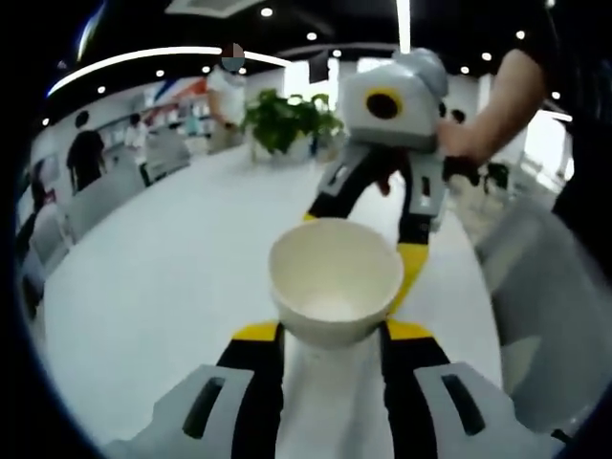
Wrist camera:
Q1. is the camera less than 3 inches away from the spot at pixel (x=462, y=163)
True or false?
A1. false

Q2. What distance separates the spot at pixel (x=221, y=157) from the spot at pixel (x=235, y=327)?
A2. about 42.2 inches

Q3. What's the depth to the spot at pixel (x=435, y=387)?
A3. about 1.9 inches

